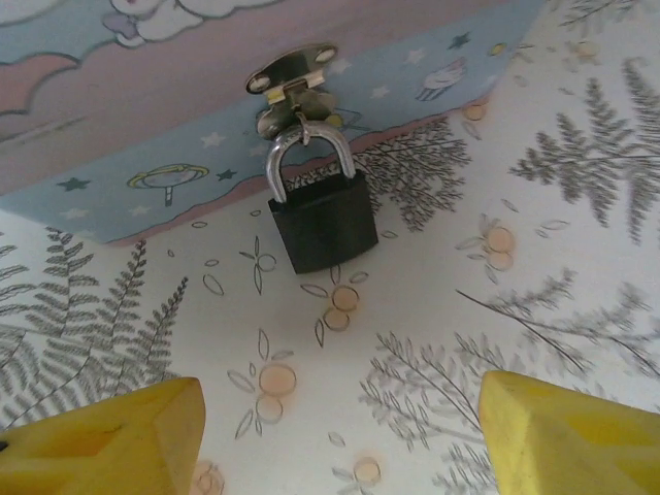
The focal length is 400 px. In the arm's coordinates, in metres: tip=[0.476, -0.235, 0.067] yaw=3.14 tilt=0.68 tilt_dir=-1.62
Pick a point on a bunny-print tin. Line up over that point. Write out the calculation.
Bunny-print tin: pixel (129, 138)
Going straight down, the gripper lands at: (335, 377)
Gap right in the image ~ -0.049 m
Gap up in the image ~ 0.059 m
Image right, in the arm's axes = (cos(yaw), sin(yaw)) = (cos(3.14), sin(3.14)) = (-1.000, 0.002)
Image up, in the arm's axes = (-sin(yaw), cos(yaw)) = (-0.002, -1.000)
Move = gap right * image right + gap up * image up = -0.049 * (-1.000, 0.002) + 0.059 * (-0.002, -1.000) = (0.049, -0.059) m
Goal = tip + move = (0.476, -0.235) + (0.049, -0.059) = (0.525, -0.294) m
Length of the move = sqrt(0.049**2 + (-0.059)**2) = 0.077 m
Lined up before moving (within 0.02 m)? 0.077 >= 0.02, so no
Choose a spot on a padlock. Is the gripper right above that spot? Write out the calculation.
Padlock: pixel (324, 217)
Going straight down, the gripper lands at: (335, 377)
Gap right in the image ~ -0.003 m
Gap up in the image ~ 0.051 m
Image right, in the arm's axes = (cos(yaw), sin(yaw)) = (cos(3.14), sin(3.14)) = (-1.000, 0.002)
Image up, in the arm's axes = (-sin(yaw), cos(yaw)) = (-0.002, -1.000)
Move = gap right * image right + gap up * image up = -0.003 * (-1.000, 0.002) + 0.051 * (-0.002, -1.000) = (0.003, -0.051) m
Goal = tip + move = (0.476, -0.235) + (0.003, -0.051) = (0.479, -0.286) m
Length of the move = sqrt(0.003**2 + (-0.051)**2) = 0.051 m
Lined up (within 0.02 m)? 0.051 >= 0.02, so no
